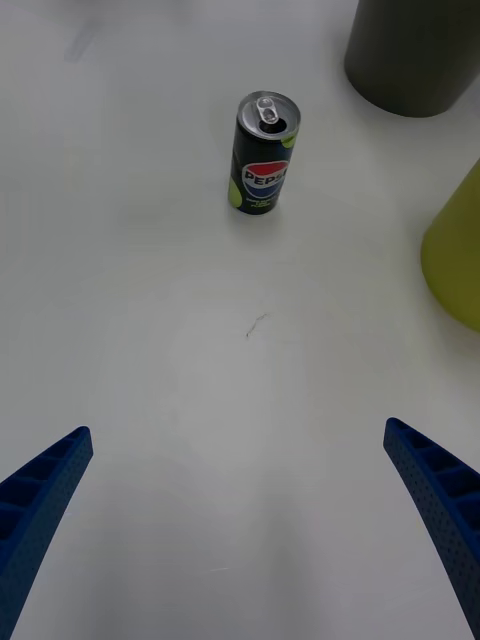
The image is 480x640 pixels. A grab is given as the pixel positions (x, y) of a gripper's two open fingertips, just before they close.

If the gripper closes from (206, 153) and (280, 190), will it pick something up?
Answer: No

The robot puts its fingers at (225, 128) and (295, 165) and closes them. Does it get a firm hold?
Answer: Yes

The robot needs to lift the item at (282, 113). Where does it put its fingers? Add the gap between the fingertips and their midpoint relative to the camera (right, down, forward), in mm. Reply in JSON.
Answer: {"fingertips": [[220, 130], [302, 155]], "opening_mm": 74, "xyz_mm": [23, -156, 339]}

